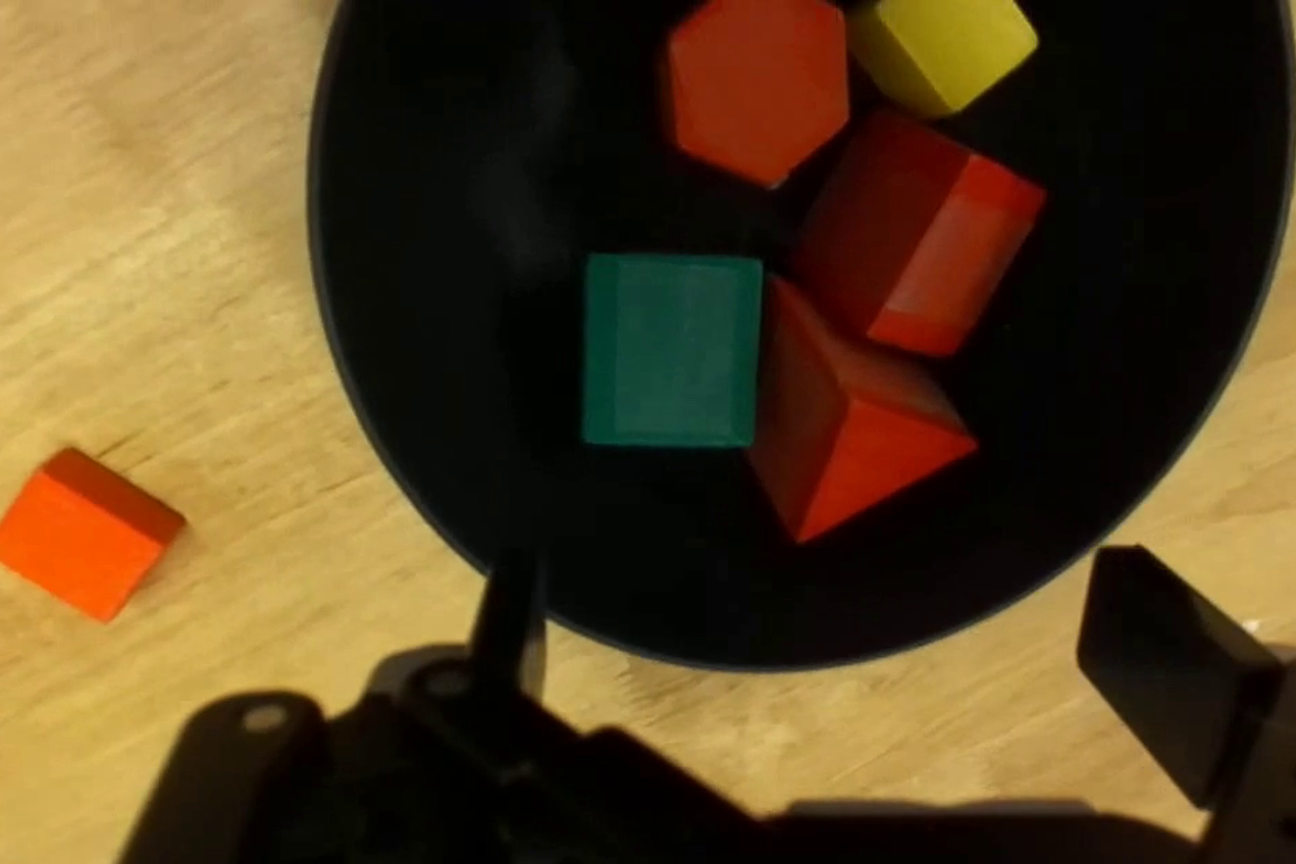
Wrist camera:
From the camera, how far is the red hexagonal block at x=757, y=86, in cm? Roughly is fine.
19 cm.

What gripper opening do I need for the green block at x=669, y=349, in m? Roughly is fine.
0.04 m.

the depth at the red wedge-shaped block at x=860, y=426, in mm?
202 mm.

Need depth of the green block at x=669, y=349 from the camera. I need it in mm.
211 mm.

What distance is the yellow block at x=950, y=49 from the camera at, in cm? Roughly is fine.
20 cm.

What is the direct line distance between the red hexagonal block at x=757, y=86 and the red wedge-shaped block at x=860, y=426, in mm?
69 mm.

